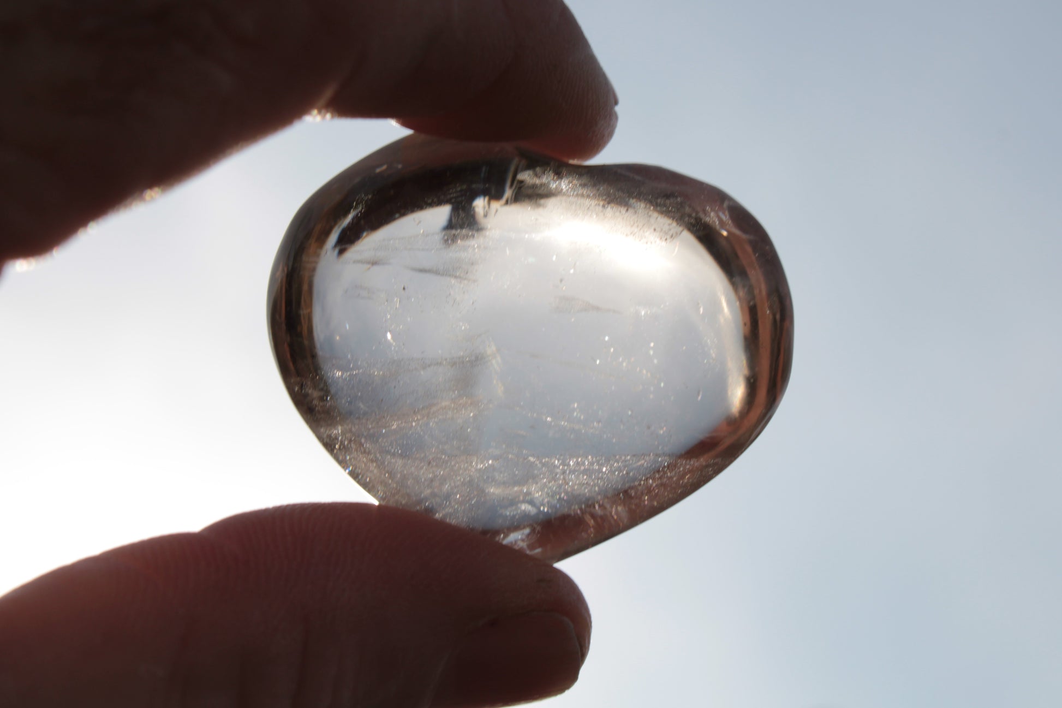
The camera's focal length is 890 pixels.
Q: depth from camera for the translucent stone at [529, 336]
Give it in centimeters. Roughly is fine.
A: 7 cm
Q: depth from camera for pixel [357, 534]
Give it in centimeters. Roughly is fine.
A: 7 cm
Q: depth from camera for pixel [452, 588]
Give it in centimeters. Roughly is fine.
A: 7 cm
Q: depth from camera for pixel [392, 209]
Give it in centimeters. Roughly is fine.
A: 8 cm
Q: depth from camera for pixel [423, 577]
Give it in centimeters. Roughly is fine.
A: 7 cm
